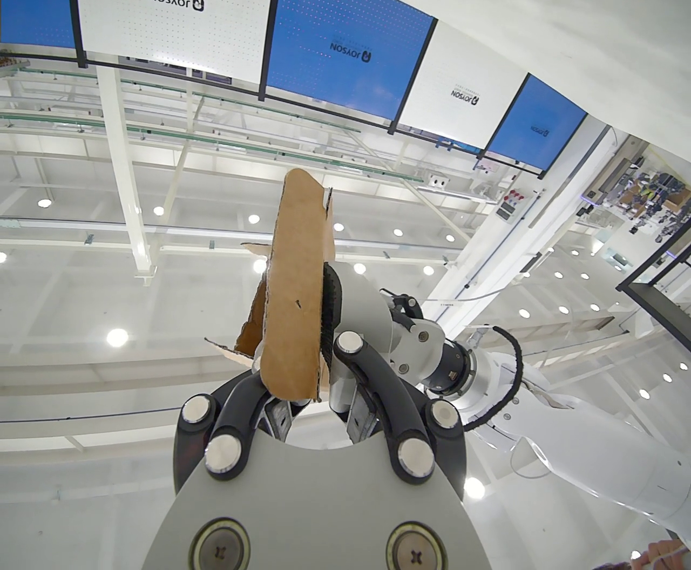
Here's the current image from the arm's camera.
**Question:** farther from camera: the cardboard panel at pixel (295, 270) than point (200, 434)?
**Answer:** yep

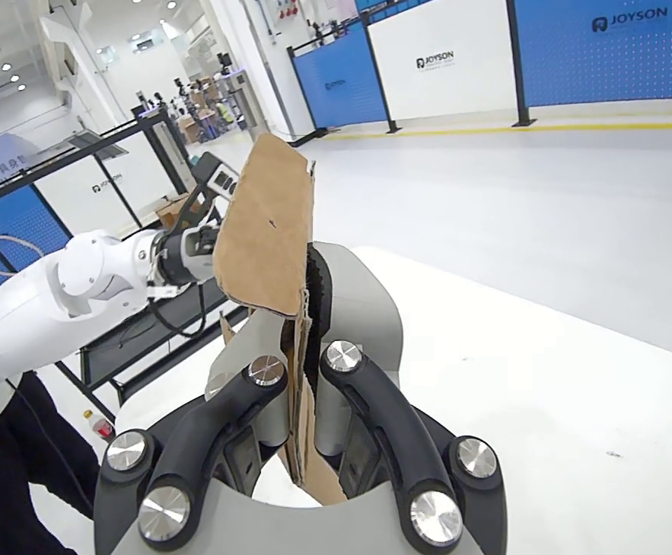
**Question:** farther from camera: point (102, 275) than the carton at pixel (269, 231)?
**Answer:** yep

